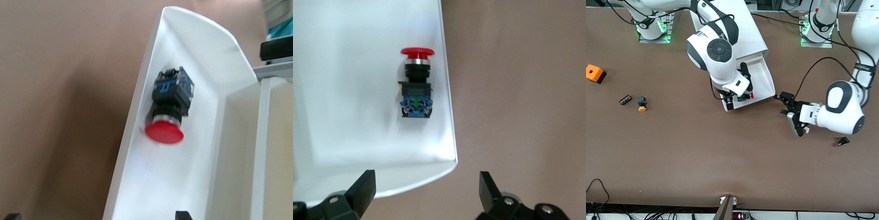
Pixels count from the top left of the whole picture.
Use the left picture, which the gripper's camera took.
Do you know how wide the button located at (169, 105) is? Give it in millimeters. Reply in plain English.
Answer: The width across the button located at (169, 105) works out to 43 millimeters.
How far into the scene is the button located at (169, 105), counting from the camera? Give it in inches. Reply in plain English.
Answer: The camera sees the button located at (169, 105) at a depth of 11.1 inches.
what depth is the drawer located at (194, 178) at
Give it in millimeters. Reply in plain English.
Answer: The depth of the drawer located at (194, 178) is 349 millimeters.
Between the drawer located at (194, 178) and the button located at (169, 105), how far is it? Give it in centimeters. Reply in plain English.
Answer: In the real scene, the button located at (169, 105) and the drawer located at (194, 178) are separated by 12.5 centimeters, point to point.
